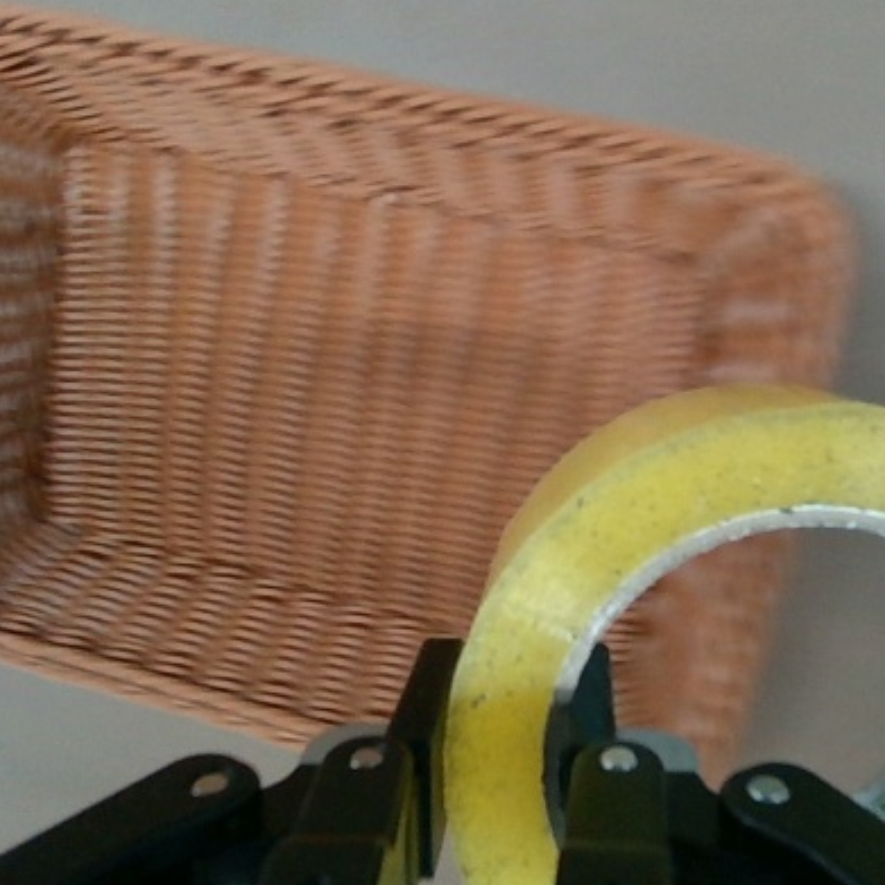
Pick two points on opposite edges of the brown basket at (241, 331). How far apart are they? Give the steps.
Physical size ≈ 24.0 cm
Opposite edges: (249, 729), (384, 80)
Apparent size = sqrt((384 - 249)^2 + (729 - 80)^2) = 663 px
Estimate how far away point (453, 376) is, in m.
0.350
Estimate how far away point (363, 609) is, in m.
0.372
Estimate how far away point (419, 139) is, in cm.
29.1
